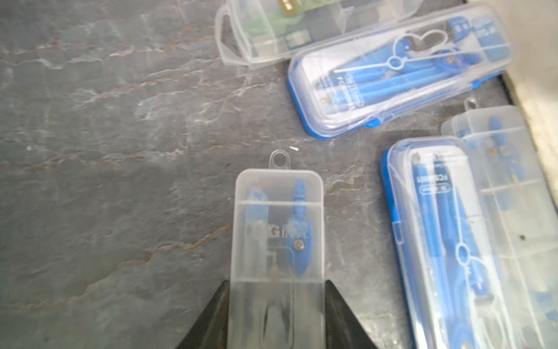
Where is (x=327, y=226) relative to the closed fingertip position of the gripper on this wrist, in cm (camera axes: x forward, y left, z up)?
(1.6, -2.8, 2.4)

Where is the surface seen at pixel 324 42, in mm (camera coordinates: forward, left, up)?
(114, -28, 74)

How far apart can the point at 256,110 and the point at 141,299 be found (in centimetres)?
10.9

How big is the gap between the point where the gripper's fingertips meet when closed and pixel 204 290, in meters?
0.04

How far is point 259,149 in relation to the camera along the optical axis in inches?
4.47

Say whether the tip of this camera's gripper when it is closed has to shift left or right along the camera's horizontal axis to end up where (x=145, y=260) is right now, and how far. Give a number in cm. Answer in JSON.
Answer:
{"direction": "left", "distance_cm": 6.5}

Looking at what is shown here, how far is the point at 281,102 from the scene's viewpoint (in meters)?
0.12

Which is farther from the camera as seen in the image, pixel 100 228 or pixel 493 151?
pixel 493 151

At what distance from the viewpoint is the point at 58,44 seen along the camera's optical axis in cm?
10.8

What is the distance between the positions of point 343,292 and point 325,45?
13.1 cm

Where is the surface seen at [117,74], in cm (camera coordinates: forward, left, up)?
(11.0, 9.0, 5.4)

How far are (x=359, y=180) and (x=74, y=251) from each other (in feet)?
0.50

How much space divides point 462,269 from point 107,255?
0.18 metres

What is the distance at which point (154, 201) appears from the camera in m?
0.10

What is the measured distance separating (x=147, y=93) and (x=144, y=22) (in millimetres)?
44

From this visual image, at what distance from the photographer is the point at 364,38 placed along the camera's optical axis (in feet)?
0.39

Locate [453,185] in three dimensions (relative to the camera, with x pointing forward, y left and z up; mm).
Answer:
(110, -100, -5)

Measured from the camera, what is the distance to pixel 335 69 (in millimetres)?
112

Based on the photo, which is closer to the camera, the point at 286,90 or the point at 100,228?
the point at 100,228

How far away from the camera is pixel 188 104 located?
112 mm

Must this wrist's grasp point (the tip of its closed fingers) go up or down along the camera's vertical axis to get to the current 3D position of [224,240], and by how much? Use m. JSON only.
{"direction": "up", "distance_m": 0.019}

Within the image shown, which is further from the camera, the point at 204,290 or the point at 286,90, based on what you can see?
the point at 286,90

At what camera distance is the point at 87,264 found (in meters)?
0.09

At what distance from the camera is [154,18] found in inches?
4.67

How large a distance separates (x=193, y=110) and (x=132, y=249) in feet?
0.25
